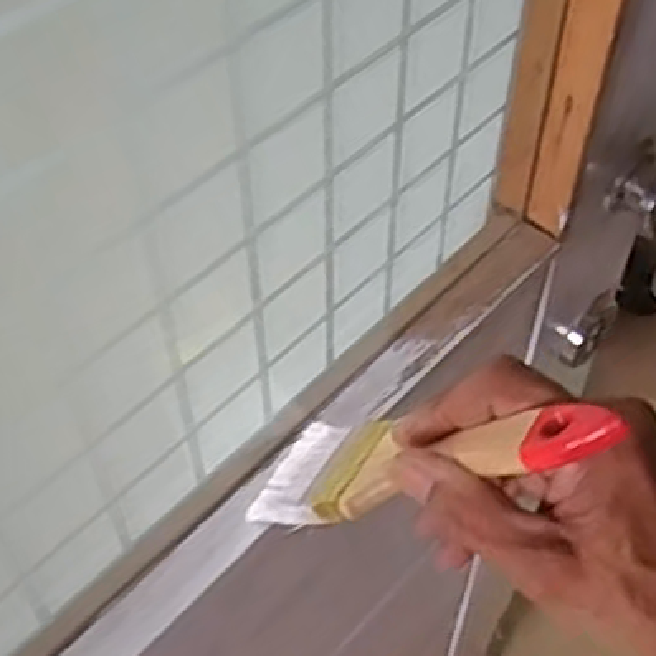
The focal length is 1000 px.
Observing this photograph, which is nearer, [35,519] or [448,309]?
[35,519]

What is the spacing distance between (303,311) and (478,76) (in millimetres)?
113

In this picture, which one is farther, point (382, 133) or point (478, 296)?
point (478, 296)

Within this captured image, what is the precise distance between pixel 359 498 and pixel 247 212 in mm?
111

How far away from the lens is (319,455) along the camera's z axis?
15.91 inches

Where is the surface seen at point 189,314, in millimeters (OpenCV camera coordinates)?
(-44, -4, 324)

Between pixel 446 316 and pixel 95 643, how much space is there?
0.209 m

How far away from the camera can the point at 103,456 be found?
0.335m

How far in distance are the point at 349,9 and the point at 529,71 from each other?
0.167 m

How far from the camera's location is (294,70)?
11.58 inches

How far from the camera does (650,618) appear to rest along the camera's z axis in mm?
310

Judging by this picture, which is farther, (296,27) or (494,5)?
(494,5)

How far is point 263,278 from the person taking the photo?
1.123ft

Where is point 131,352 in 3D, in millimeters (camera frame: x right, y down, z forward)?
(-59, 7, 310)

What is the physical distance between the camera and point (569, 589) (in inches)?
12.36

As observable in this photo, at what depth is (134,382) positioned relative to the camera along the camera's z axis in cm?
32.2

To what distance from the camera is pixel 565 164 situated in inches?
18.34

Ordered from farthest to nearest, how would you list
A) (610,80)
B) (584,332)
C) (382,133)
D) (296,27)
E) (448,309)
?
(584,332) > (448,309) > (610,80) > (382,133) > (296,27)

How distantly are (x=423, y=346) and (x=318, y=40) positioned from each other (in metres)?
0.196

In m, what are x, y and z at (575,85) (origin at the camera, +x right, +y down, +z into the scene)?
(0.108, -0.106, 0.431)

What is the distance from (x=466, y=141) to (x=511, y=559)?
17.8 cm

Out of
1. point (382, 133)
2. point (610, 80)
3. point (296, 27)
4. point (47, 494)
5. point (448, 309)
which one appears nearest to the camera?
point (296, 27)

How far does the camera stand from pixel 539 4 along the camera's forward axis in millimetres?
414
